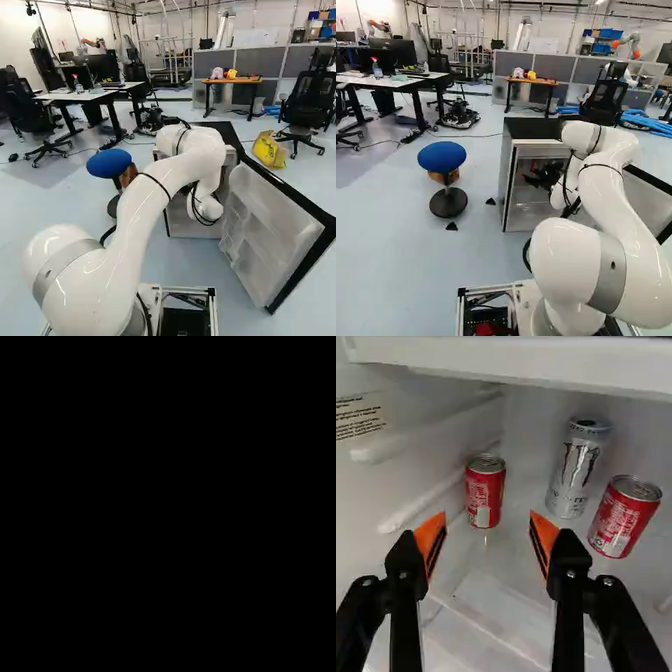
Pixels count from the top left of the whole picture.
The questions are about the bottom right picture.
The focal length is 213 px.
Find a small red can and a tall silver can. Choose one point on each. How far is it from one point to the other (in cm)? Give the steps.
Small red can: at (485, 491), depth ≈ 28.5 cm
Tall silver can: at (577, 469), depth ≈ 29.5 cm
Gap across the image ≈ 13.0 cm
Depth gap = 29.5 - 28.5 = 1.0 cm
Total distance = √(gap across the image² + depth gap²) = √(13.0² + 1.0²) = 13.0 cm
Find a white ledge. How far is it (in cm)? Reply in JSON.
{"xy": [548, 375], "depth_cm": 9.2}
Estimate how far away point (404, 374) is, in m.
0.19
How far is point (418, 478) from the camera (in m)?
0.24
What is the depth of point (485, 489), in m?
0.28
